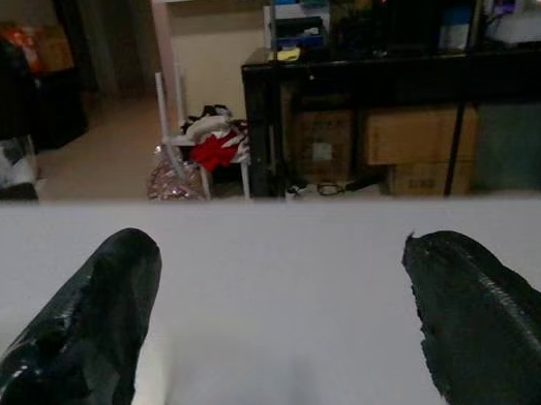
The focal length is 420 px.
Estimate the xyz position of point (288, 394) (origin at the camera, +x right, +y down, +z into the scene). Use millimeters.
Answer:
(11, 122, 265)

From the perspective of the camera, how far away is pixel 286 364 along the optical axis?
0.937 feet

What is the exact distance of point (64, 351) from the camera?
0.060 metres

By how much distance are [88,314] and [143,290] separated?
0.022 m

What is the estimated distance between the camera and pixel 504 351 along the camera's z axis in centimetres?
6.9

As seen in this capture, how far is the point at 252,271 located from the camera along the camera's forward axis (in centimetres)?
38.2

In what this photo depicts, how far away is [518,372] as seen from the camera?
0.065 meters

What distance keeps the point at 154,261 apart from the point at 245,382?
20.8 centimetres

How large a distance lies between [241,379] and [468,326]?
0.230m

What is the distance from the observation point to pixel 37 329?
62 millimetres

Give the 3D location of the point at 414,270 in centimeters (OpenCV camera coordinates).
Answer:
(3.3, 1.6, 9.8)

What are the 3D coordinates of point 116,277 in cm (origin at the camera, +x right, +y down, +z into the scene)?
(-2.9, 1.4, 7.6)

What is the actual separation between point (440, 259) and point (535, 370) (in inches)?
1.08

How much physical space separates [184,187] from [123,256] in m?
1.667

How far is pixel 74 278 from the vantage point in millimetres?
73

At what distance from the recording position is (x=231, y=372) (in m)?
0.285

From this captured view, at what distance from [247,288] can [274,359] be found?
0.081m

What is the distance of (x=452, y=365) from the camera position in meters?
0.083
